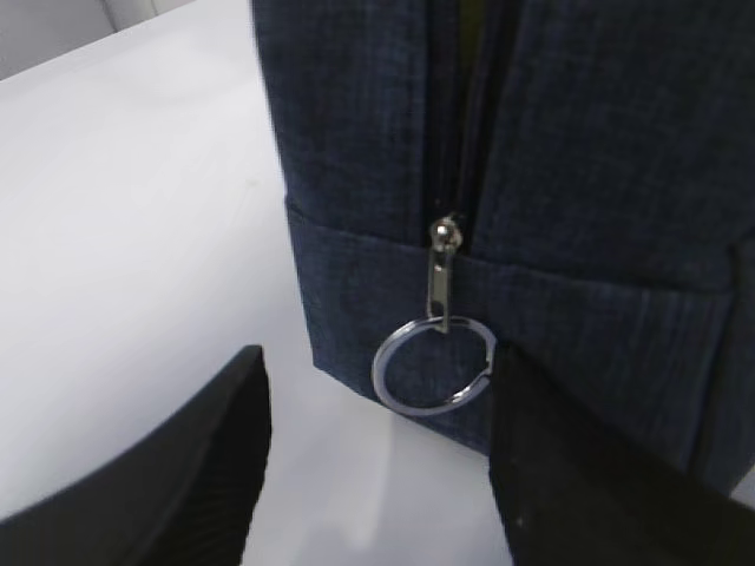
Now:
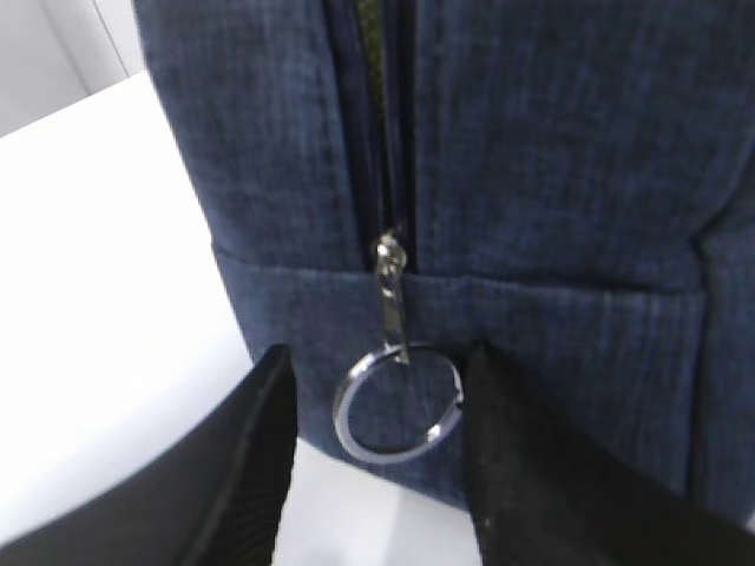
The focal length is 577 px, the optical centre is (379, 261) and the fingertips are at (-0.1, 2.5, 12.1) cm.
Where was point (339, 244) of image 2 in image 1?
[402, 217]
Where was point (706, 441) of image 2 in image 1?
[714, 418]
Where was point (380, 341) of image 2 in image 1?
[425, 309]
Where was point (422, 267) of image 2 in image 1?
[475, 251]
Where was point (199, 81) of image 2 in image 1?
[300, 59]
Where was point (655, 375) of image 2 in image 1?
[679, 363]
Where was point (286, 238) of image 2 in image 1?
[354, 206]
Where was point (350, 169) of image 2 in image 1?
[426, 150]
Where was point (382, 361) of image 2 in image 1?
[423, 328]
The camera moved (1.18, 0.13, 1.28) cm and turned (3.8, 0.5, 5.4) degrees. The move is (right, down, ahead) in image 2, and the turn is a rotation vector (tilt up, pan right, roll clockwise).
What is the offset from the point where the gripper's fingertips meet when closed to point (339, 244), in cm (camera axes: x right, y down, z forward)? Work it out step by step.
In image 1: (402, 217)
Lens distortion: small
Corrected for the turn = (402, 217) rotated by (-3.8, -0.5, -5.4) degrees = (394, 254)
Disparity in x = 394 - 339 = 55 px
Pixels from centre = 394 - 379 = 15 px
Depth = (focal length * move right - pixels from centre * move ahead) / disparity = (577 * 1.18 - 15 * 1.28) / 55 = (680.86 - 19.2) / 55 = 661.66 / 55 = 12.0 cm
Right of the camera = (x - centre x) * depth / focal length = (339 - 379) * 12.0 / 577 = -0.8 cm
Down from the camera = (y - centre y) * depth / focal length = (244 - 261) * 12.0 / 577 = -0.4 cm
From the fingertips = (right, down, depth) - fingertips = (-0.8, -0.4, 12.0) - (-0.1, 2.5, 12.1) = (-0.7, -2.9, -0.1) cm
If I closed now, would that point be between the fingertips? no
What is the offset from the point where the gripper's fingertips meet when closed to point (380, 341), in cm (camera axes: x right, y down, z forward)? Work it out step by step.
In image 1: (425, 309)
Lens distortion: small
Corrected for the turn = (425, 309) rotated by (-3.8, -0.5, -5.4) degrees = (426, 343)
Disparity in x = 426 - 380 = 46 px
Pixels from centre = 426 - 379 = 47 px
Depth = (focal length * move right - pixels from centre * move ahead) / disparity = (577 * 1.18 - 47 * 1.28) / 46 = (680.86 - 60.16) / 46 = 620.7 / 46 = 13.5 cm
Right of the camera = (x - centre x) * depth / focal length = (380 - 379) * 13.5 / 577 = 0.0 cm
Down from the camera = (y - centre y) * depth / focal length = (341 - 261) * 13.5 / 577 = 1.9 cm
From the fingertips = (right, down, depth) - fingertips = (0.0, 1.9, 13.5) - (-0.1, 2.5, 12.1) = (0.1, -0.6, 1.4) cm
If I closed now, would that point be between the fingertips? no
